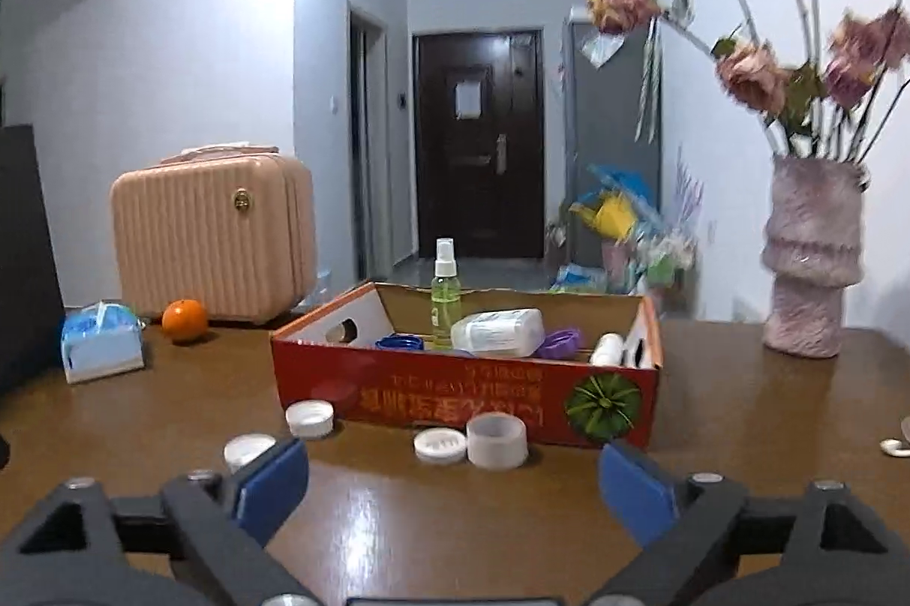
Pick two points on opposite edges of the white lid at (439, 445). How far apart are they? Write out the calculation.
Real size ≈ 4.0 cm
Endpoints: (414, 445), (467, 445)
Apparent size = 467 − 414 = 53 px
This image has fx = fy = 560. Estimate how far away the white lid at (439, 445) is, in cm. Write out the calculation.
Depth = focal length × real size / apparent size = 560 × 4.0 / 53 = 42.3 cm
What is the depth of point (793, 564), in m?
0.063
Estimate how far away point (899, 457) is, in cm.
34.9
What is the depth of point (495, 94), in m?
4.743
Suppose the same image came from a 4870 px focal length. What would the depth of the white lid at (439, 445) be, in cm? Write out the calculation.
Depth = focal length × real size / apparent size = 4870 × 4.0 / 53 = 367.5 cm
